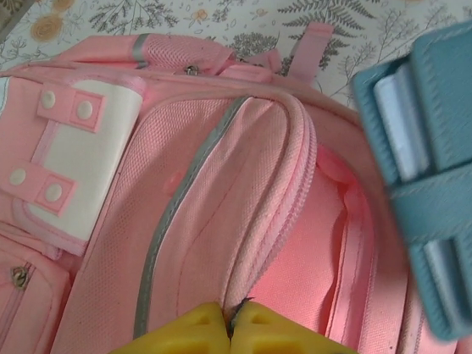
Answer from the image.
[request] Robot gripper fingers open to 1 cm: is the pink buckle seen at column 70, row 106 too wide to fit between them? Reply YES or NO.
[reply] YES
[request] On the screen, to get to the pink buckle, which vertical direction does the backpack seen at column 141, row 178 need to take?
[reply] up
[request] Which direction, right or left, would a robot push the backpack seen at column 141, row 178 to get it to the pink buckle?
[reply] left
